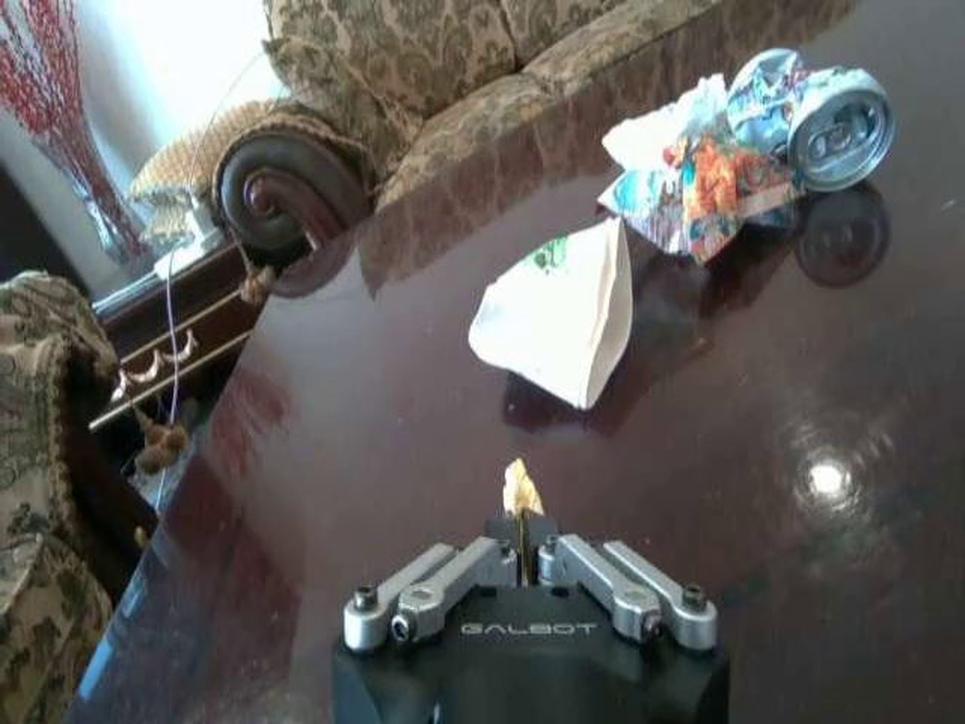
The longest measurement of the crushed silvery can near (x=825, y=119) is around 112mm.
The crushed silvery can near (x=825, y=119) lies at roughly 307mm from the camera.
